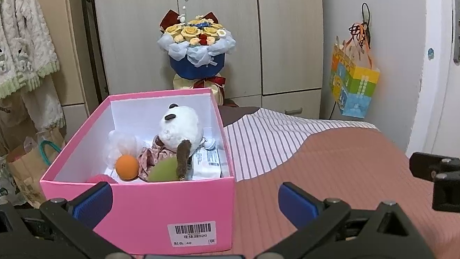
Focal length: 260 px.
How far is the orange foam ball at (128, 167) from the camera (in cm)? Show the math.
Real size ≈ 4.1 cm
Edges: (114, 167), (139, 167)
Size in the image = 139 − 114 = 25 px
Depth = focal length × real size / size in the image = 260 × 4.1 / 25 = 42.6 cm
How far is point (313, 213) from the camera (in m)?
0.092
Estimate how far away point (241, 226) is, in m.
0.311
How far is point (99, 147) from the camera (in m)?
0.419
